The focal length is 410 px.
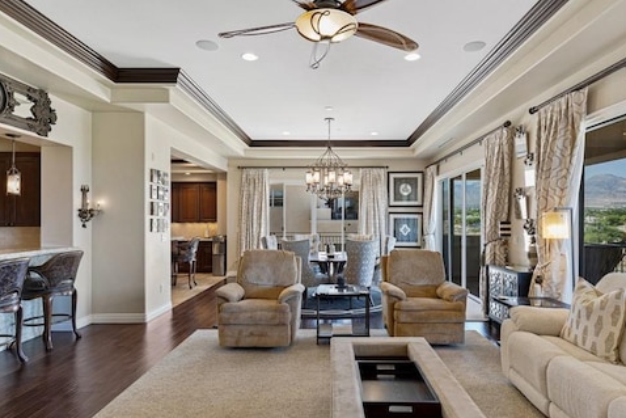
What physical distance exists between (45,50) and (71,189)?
1884 millimetres

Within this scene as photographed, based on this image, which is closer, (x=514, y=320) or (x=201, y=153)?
(x=514, y=320)

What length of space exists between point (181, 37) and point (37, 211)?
12.5 ft

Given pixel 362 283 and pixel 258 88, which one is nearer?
pixel 258 88

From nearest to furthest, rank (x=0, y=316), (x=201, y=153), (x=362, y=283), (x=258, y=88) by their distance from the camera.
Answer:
1. (x=0, y=316)
2. (x=258, y=88)
3. (x=362, y=283)
4. (x=201, y=153)

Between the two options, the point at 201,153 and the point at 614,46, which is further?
the point at 201,153

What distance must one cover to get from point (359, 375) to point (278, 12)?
2.92 m

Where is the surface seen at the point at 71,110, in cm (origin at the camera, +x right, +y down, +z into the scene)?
(-304, -124, 535)

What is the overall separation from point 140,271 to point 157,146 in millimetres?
1829

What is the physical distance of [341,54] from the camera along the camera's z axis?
14.3 feet

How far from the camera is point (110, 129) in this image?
5.71 meters

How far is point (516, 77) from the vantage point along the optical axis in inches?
165

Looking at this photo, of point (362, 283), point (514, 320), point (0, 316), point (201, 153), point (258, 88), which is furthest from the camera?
point (201, 153)

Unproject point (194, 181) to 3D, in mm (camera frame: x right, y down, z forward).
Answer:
(-3081, -712, 10915)

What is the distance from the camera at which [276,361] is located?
4014 mm

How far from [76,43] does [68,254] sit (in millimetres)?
2224

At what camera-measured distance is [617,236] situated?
12.0 ft

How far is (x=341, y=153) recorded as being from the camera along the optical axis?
9382 mm

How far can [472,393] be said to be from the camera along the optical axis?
3189mm

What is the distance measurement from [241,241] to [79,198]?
4.45m

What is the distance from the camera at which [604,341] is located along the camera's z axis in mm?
2673

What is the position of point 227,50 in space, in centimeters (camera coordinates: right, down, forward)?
(-88, -163, 431)

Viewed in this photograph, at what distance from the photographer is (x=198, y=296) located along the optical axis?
7.49m
